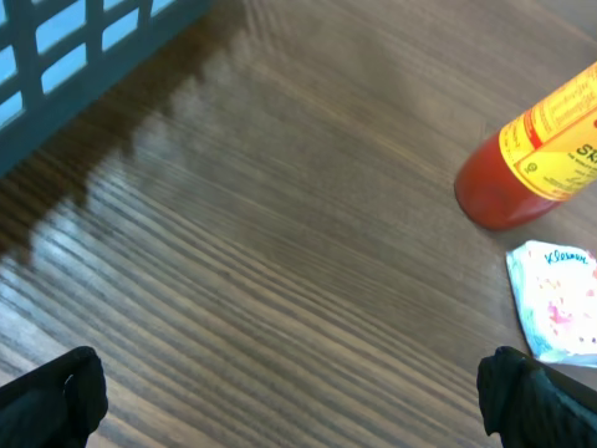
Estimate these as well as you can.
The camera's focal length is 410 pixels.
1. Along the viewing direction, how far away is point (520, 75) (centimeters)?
Around 40.7 cm
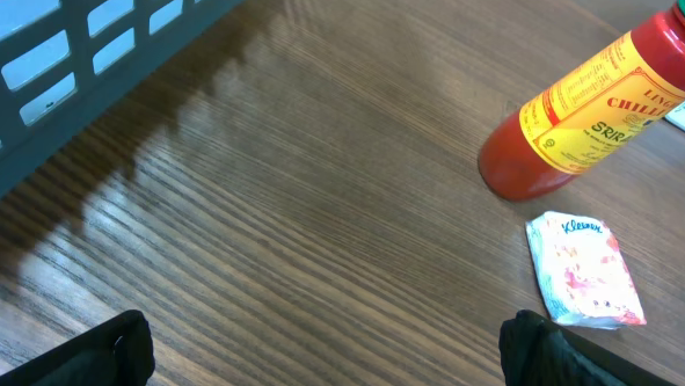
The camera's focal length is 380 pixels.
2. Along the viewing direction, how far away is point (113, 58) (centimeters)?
Around 17.2 cm
